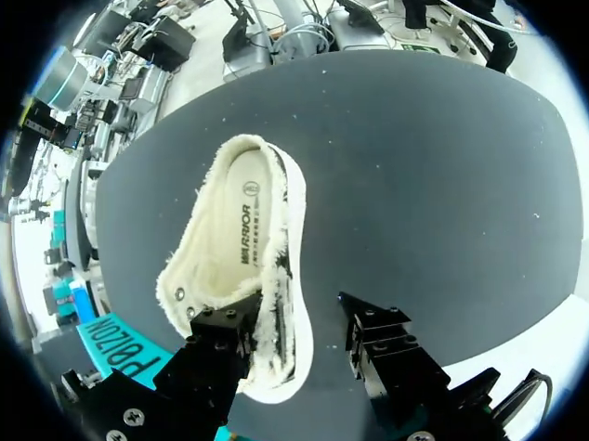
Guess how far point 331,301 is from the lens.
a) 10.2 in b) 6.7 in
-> b
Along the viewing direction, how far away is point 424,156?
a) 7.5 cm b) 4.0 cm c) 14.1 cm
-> c
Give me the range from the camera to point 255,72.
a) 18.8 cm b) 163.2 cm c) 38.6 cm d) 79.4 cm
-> a
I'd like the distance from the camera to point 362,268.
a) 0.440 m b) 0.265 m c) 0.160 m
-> c
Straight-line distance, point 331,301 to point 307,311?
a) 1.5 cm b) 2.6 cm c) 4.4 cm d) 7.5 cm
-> b
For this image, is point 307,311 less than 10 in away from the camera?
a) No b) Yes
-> b
